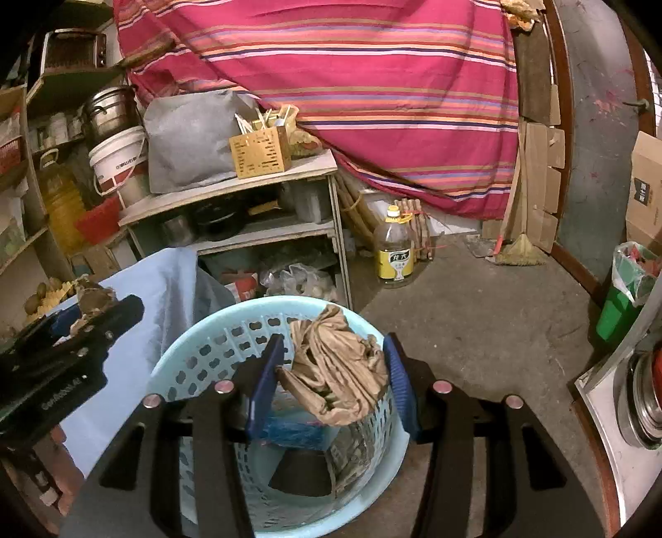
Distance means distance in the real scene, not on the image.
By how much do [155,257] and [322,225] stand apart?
19.65 inches

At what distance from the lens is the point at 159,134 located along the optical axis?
62.1 centimetres

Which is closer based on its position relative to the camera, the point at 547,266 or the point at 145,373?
the point at 145,373

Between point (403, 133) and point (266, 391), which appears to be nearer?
point (266, 391)

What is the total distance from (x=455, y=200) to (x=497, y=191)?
0.930 feet

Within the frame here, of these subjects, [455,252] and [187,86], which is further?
[455,252]

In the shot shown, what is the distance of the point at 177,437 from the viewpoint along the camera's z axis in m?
0.06

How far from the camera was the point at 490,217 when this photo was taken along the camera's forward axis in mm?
1192

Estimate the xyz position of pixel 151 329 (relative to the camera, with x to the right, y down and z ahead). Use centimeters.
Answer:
(-25.8, 8.2, 28.9)

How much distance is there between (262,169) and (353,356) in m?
0.67

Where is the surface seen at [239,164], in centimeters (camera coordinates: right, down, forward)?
(-26.9, -31.3, 65.9)

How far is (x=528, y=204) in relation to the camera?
3.448 feet

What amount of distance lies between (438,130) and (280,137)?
701 mm

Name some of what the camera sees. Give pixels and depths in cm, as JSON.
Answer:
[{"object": "basket", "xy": [195, 356], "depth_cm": 25.2}]

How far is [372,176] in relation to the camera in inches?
41.63

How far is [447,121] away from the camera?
880 mm

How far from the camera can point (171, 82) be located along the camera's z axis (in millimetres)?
712

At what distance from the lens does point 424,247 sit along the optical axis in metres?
1.17
